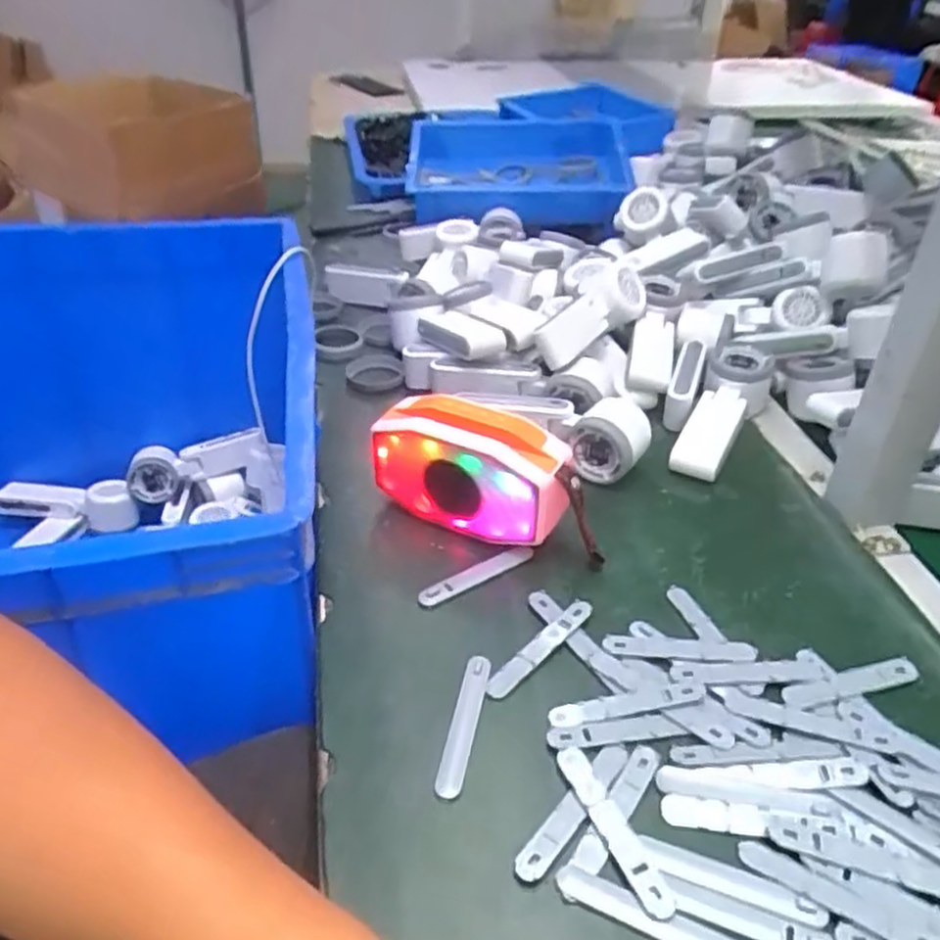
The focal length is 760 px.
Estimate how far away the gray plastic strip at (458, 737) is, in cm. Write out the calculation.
Opposite edges: (480, 656), (444, 800)
Physical size: about 8.7 cm
Size in pixels = sqrt((480 - 444)^2 + (800 - 656)^2) = 148 px
Depth = focal length * physical size / size in pixels = 760 * 8.7 / 148 = 44.7 cm
